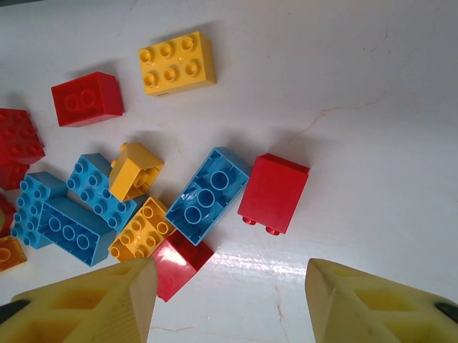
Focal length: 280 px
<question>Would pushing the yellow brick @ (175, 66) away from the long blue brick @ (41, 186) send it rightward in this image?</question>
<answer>Yes.</answer>
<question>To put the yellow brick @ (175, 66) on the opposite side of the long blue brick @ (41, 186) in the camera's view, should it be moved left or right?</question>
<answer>Left.</answer>
